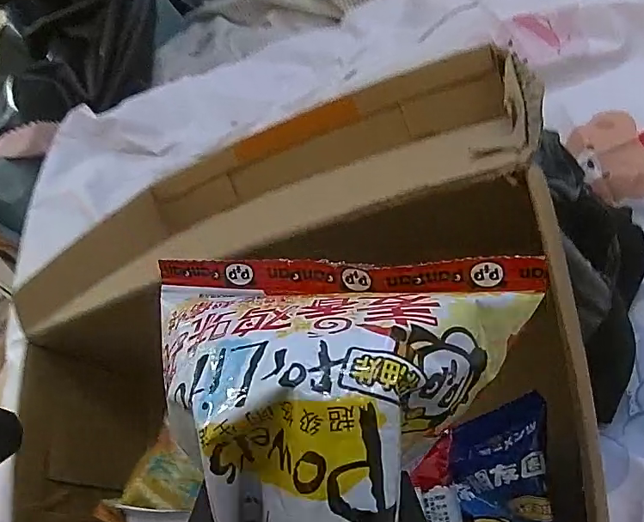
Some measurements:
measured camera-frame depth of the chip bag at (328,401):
87 mm.
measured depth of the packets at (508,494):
173 mm.
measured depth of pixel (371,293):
119 mm.
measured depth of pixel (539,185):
159 mm.
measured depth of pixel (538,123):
162 mm.
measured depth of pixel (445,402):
98 mm.
